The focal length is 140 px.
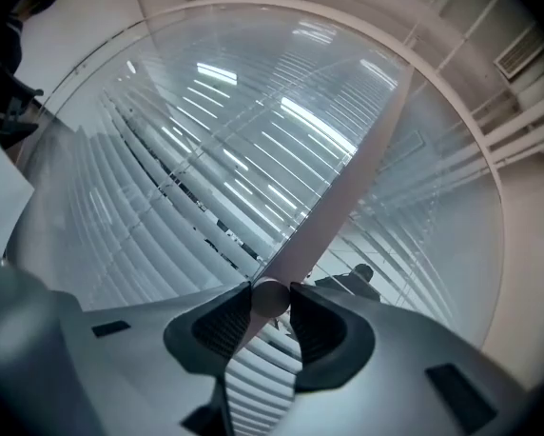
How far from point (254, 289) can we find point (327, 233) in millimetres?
79

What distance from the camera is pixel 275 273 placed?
11.7 centimetres

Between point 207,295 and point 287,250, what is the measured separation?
2.73 inches

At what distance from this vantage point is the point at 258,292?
0.345 ft

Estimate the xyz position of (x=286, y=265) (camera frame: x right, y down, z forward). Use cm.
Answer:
(1.2, 4.0, 11.9)

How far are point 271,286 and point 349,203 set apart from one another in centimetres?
10.5

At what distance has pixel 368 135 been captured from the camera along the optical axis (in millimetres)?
139

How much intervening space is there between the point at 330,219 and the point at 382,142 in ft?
0.420

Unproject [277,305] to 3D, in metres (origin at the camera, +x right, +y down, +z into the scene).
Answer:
(0.004, 0.070, 0.106)

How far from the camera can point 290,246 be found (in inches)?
4.71

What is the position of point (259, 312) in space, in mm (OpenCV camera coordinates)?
(-10, 77, 106)

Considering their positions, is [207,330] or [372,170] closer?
[207,330]

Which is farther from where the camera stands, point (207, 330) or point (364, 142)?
point (364, 142)

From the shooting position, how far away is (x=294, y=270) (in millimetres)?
118

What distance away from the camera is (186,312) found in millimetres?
56

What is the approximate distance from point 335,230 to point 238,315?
10.6 centimetres

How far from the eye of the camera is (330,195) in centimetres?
12.8

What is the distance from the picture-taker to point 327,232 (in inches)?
4.93

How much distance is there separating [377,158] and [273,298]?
181mm

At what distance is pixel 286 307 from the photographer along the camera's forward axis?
0.348 ft
